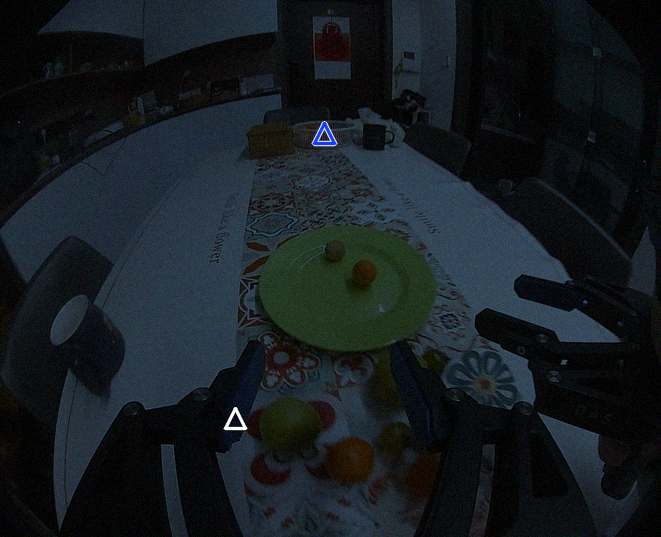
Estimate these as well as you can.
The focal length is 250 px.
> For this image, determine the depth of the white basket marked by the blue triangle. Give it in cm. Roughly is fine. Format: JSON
{"value_cm": 81}
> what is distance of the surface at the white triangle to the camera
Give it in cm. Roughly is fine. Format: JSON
{"value_cm": 8}
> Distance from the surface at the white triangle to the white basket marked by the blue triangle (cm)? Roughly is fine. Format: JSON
{"value_cm": 93}
